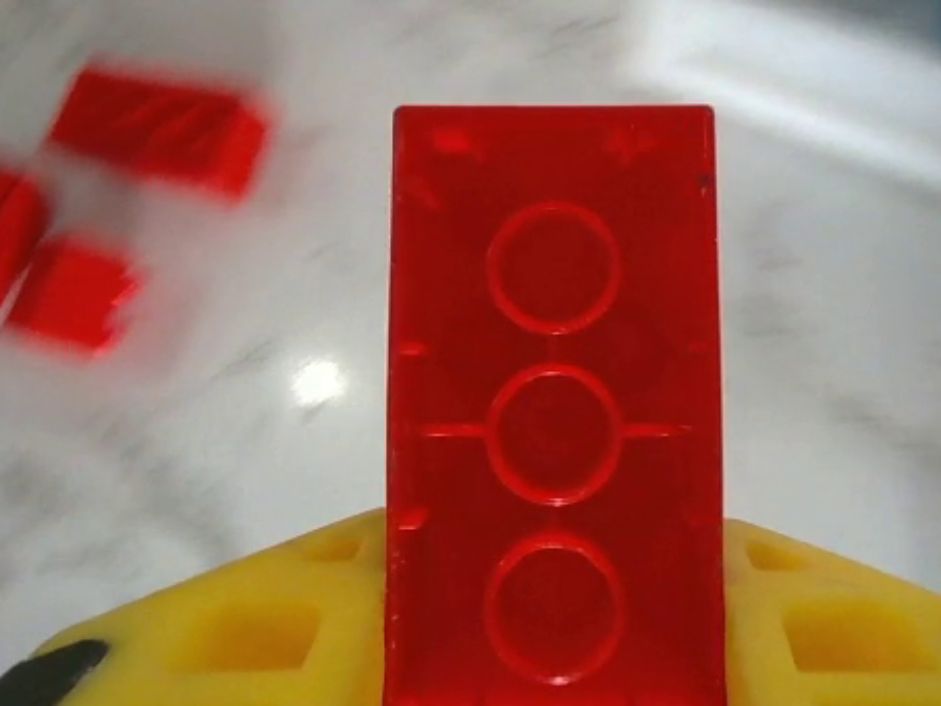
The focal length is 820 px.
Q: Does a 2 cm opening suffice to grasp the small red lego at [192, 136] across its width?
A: No.
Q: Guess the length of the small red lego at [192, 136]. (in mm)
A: 68 mm.
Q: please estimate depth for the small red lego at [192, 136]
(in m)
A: 0.245 m.
